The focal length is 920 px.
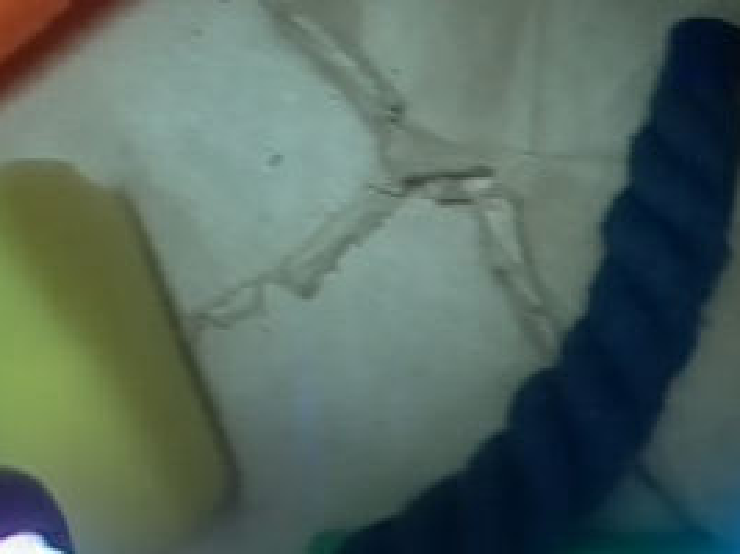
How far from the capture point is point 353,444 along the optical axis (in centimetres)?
14.2

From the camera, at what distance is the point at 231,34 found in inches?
5.63

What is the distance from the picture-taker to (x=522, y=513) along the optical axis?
11.9cm

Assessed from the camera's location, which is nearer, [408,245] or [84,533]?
[84,533]

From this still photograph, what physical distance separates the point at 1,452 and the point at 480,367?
2.70 inches

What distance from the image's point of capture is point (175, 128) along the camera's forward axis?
0.143 m

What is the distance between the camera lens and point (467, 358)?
14.1 centimetres

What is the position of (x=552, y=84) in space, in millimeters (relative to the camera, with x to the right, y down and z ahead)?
(28, -30, 141)

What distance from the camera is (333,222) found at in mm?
142

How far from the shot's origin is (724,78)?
0.130m

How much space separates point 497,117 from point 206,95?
4.6 centimetres

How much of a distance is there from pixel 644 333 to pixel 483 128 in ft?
0.131

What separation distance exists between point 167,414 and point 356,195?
44mm

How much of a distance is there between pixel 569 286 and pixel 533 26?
0.134 feet

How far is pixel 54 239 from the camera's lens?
113mm

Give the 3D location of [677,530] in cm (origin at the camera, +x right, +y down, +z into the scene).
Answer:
(4.5, 3.7, 13.5)

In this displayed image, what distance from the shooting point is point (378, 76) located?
0.442 feet

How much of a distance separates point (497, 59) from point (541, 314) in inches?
1.56

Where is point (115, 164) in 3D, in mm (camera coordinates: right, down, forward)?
(-40, -17, 143)
